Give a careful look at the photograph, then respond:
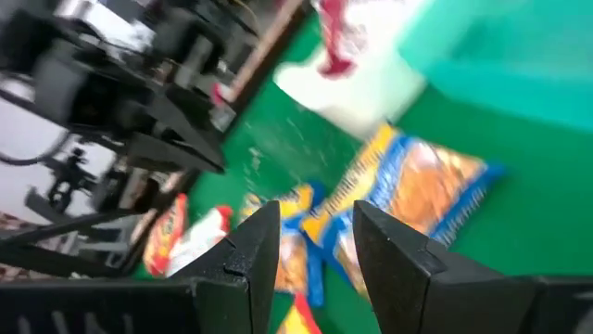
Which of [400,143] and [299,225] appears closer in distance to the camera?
[400,143]

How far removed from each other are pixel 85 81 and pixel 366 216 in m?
0.219

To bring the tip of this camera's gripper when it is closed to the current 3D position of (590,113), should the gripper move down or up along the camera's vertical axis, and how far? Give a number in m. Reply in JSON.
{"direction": "up", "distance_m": 0.050}

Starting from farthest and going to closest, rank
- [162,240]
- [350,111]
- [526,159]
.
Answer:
1. [162,240]
2. [350,111]
3. [526,159]

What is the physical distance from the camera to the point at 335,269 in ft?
0.841

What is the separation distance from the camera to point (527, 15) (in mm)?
250

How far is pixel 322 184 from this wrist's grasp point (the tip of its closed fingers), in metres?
0.235

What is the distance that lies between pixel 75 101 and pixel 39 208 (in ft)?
7.968

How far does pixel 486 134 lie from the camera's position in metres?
0.232

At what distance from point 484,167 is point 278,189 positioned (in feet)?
0.825

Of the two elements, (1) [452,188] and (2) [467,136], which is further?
(2) [467,136]

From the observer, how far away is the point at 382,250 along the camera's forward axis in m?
0.079

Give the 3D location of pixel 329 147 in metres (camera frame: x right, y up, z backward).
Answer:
(0.043, 0.024, -0.365)

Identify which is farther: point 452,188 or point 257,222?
point 452,188

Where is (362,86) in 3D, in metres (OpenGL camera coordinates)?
(0.063, 0.074, -0.276)

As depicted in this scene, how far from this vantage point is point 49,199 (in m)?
1.551

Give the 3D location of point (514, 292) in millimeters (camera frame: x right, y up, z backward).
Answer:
(28, -16, -38)

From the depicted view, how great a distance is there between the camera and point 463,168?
207 millimetres

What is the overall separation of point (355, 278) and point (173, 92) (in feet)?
0.670

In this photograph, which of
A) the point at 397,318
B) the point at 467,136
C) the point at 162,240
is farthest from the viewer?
the point at 162,240

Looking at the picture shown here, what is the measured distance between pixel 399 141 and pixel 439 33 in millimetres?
109

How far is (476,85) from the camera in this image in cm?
22.0

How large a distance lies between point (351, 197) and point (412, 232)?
0.561ft

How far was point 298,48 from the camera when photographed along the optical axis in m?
0.574

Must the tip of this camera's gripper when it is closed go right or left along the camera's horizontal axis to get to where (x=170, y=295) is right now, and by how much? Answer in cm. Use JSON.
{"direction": "left", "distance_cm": 2.5}

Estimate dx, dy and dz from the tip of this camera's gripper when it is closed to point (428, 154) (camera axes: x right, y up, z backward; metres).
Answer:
(0.090, 0.028, -0.116)

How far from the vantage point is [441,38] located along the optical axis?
10.70 inches
